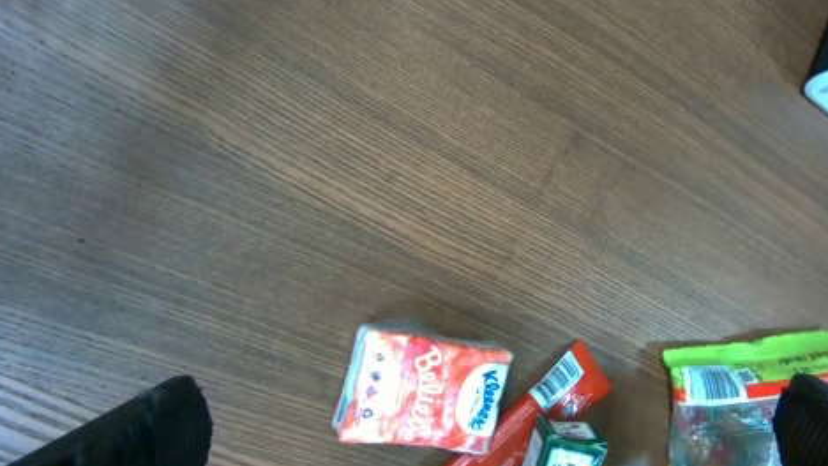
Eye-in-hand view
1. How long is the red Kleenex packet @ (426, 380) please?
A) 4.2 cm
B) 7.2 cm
B) 7.2 cm
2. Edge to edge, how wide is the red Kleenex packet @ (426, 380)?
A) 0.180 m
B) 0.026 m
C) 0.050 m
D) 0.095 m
C) 0.050 m
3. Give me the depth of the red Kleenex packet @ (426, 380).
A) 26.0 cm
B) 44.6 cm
A) 26.0 cm
